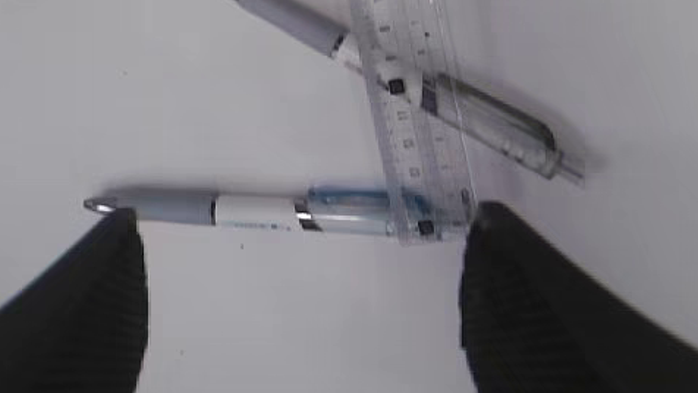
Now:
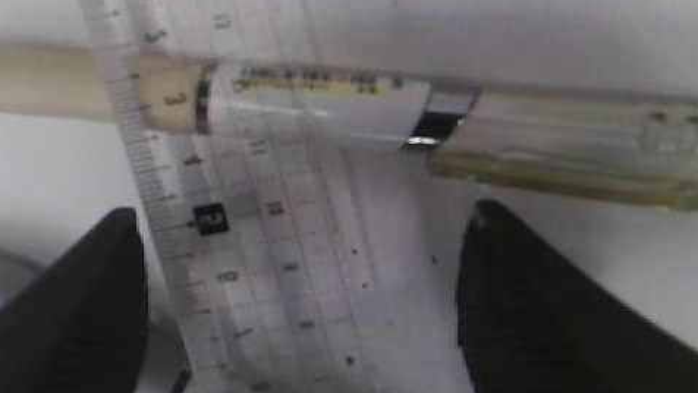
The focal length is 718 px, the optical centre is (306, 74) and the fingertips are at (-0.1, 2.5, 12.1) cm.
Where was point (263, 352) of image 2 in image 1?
[386, 9]
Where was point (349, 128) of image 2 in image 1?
out of view
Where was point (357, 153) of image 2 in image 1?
out of view
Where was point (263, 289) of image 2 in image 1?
out of view
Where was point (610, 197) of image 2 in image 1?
out of view
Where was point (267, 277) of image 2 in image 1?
out of view
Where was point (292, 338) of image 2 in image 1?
[402, 3]
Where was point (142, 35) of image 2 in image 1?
out of view
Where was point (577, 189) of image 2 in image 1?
out of view
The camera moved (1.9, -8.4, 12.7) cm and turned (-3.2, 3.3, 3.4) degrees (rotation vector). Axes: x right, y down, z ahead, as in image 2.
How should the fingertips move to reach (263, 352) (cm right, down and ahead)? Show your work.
Match in image 1: (386, 9)
Lens distortion: small
Corrected for the turn = (386, 9) rotated by (3.2, -3.3, -3.4) degrees = (340, -35)
Shift in y = -35 − 352 = -387 px
Pixels from centre = -35 − 74 = -109 px
Depth = (focal length × move down − pixels from centre × move ahead) / shift = (718 × (-8.4) − (-109) × 12.7) / (-387) = (-6031.2 − (-1384.3)) / (-387) = -4646.9 / (-387) = 12.0 cm
Right of the camera = (x − centre x) × depth / focal length = (263 − 306) × 12.0 / 718 = -0.7 cm
Down from the camera = (y − centre y) × depth / focal length = (352 − 74) × 12.0 / 718 = 4.6 cm
Offset = (right, down, depth) − fingertips = (-0.7, 4.6, 12.0) − (-0.1, 2.5, 12.1) = (-0.6, 2.1, -0.1) cm
If I closed now, would that point be between the fingertips? no
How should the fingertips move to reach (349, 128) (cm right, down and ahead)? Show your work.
Match in image 1: out of view, so can't triangulate
Depth ≈ 11.1 cm
Right of the camera = (x − centre x) × depth / focal length = (349 − 306) × 11.1 / 718 = 0.7 cm
Down from the camera = (y − centre y) × depth / focal length = (128 − 74) × 11.1 / 718 = 0.8 cm
Offset = (right, down, depth) − fingertips = (0.7, 0.8, 11.1) − (-0.1, 2.5, 12.1) = (0.8, -1.7, -1.0) cm
If I closed now, would that point be between the fingertips? no
